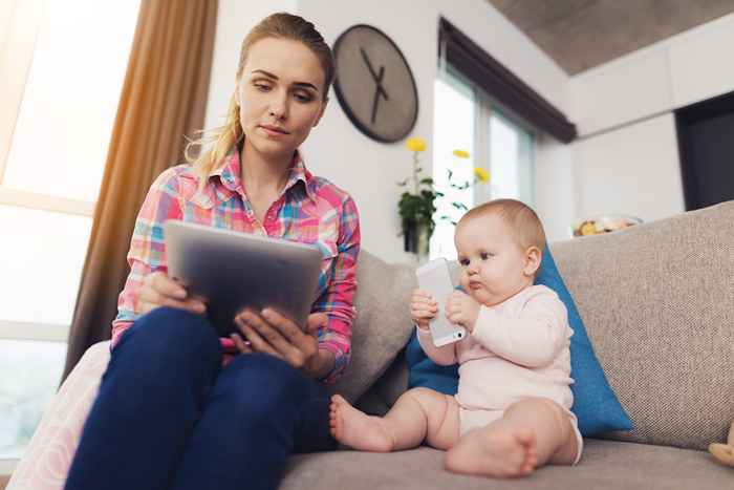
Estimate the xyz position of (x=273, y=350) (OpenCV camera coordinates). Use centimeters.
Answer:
(-15, 17, 77)

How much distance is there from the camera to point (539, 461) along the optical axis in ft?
2.23

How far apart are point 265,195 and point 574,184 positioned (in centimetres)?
327

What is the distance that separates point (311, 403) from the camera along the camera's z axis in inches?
31.0

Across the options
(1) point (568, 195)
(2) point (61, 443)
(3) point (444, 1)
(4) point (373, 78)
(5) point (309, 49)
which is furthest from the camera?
(1) point (568, 195)

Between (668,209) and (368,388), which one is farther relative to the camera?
(668,209)

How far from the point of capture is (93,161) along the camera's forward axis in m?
1.91

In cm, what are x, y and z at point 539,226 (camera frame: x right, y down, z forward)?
(36, -4, 101)

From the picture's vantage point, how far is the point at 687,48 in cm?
335

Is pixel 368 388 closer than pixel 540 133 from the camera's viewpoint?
Yes

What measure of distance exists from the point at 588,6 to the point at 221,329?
331 centimetres

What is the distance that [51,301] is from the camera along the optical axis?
5.88 ft

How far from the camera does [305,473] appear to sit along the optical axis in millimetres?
672

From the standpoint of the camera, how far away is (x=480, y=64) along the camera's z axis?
3027 mm

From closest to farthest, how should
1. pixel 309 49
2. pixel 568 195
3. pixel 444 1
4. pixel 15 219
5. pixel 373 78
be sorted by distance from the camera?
pixel 309 49 → pixel 15 219 → pixel 373 78 → pixel 444 1 → pixel 568 195

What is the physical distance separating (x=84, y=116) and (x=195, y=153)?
0.43m

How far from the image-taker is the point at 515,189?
12.2 feet

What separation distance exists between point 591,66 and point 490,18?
116 cm

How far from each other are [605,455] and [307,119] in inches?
33.0

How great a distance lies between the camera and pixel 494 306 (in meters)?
0.96

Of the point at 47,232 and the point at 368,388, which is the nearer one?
the point at 368,388

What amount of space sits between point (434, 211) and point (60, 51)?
1665 mm

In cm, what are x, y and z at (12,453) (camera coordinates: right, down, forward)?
(-121, 71, 167)
